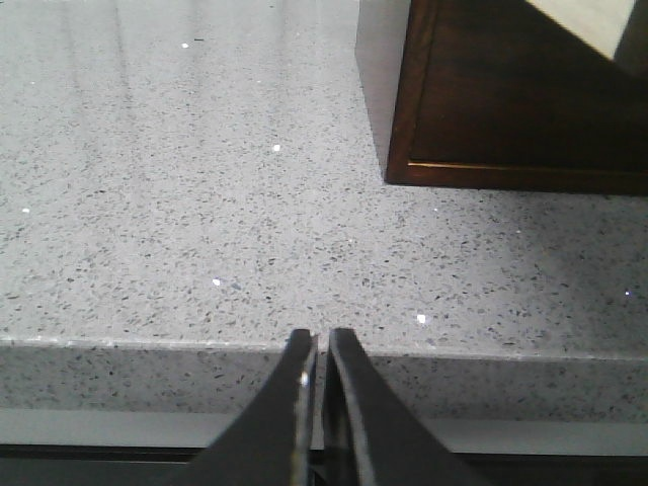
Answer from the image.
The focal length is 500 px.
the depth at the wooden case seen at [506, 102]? 25.6 cm.
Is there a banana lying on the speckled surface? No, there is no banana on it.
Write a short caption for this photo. Gripper view of a speckled countertop
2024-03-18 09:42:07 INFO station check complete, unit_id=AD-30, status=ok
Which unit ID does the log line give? AD-30
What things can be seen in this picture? Speckled grey counter, dark brown boxy object, pale flat piece, dark gripper
